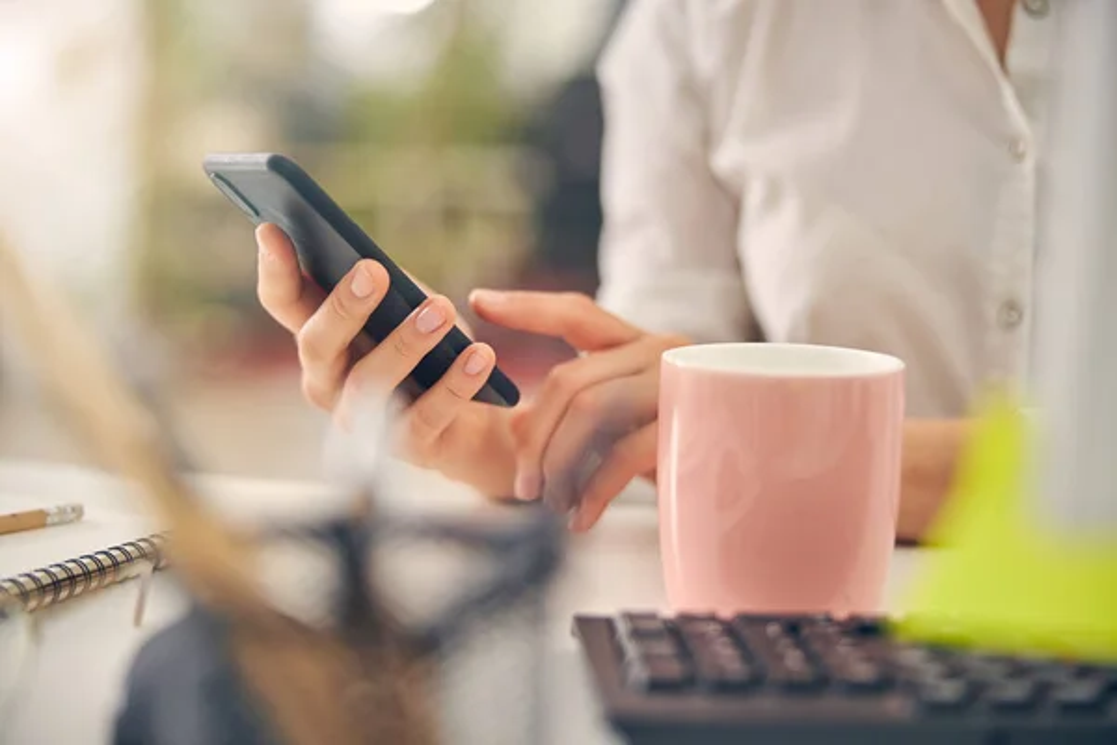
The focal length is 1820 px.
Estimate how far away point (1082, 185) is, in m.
0.461
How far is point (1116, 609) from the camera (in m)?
0.537
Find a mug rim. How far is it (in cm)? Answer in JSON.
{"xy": [786, 362], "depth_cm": 67.7}
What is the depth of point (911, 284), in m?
1.024
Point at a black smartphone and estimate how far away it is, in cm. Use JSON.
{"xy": [337, 254], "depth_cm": 68.8}
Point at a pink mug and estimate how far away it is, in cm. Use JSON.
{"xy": [779, 477], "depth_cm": 60.4}
